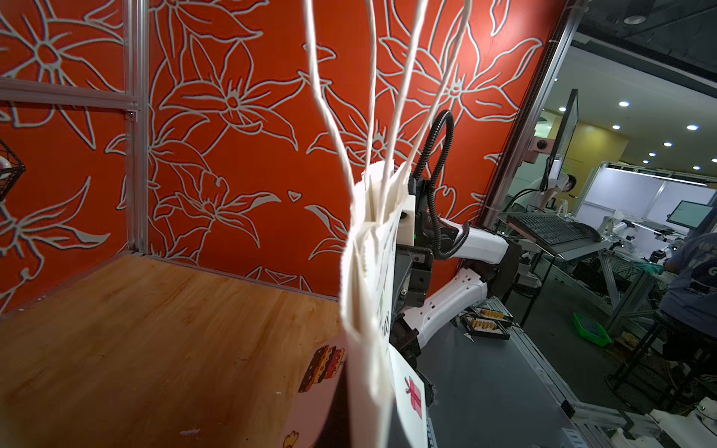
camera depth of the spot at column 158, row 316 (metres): 0.562
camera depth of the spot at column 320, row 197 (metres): 0.765
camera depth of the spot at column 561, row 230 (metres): 0.725
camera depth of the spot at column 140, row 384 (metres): 0.433
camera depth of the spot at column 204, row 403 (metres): 0.434
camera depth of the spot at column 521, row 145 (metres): 0.695
